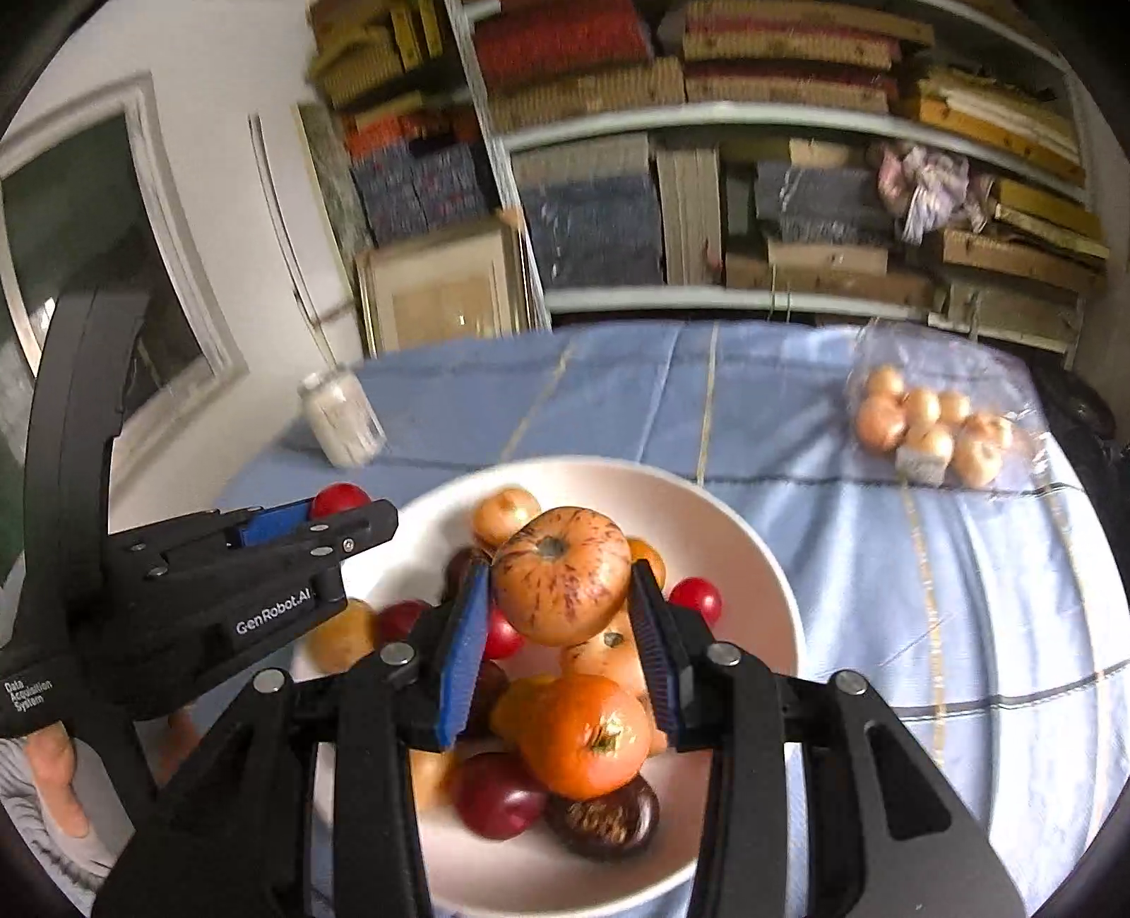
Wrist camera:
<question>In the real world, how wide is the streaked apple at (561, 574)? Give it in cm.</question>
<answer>3.9cm</answer>
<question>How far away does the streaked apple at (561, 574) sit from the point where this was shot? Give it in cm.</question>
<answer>10.3cm</answer>
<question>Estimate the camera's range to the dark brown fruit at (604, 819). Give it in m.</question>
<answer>0.119m</answer>
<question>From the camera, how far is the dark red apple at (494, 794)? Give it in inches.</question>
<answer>4.9in</answer>
